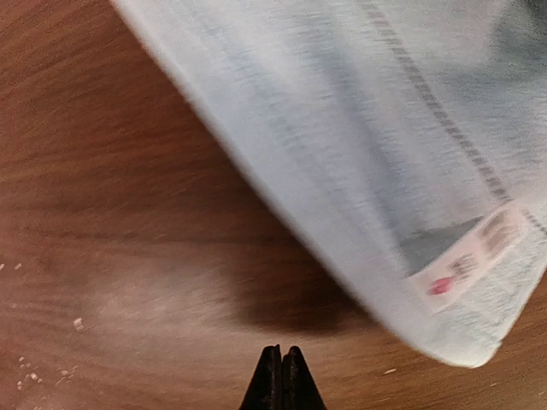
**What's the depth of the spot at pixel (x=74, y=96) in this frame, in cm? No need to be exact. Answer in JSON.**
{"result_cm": 9}

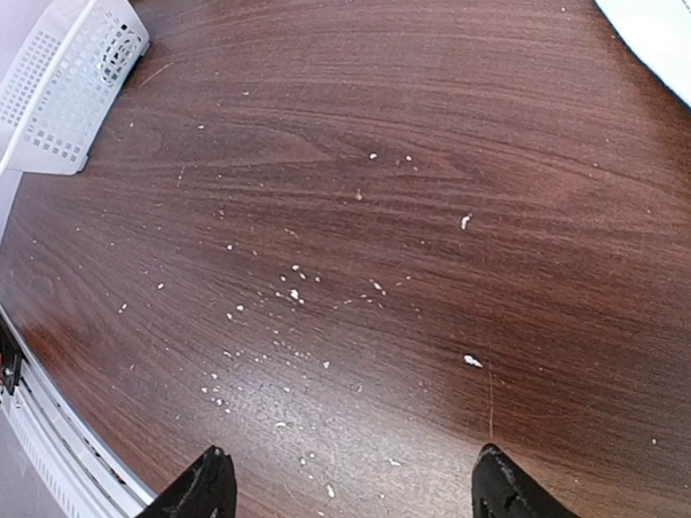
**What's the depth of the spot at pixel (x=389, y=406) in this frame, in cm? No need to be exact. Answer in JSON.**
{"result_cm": 18}

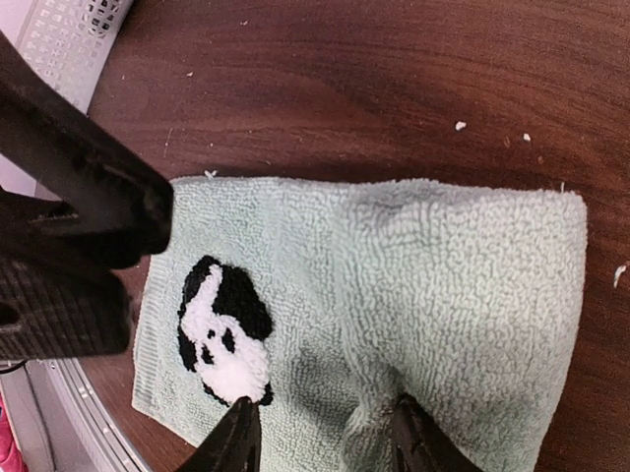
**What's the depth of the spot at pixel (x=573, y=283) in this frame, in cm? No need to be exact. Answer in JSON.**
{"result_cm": 5}

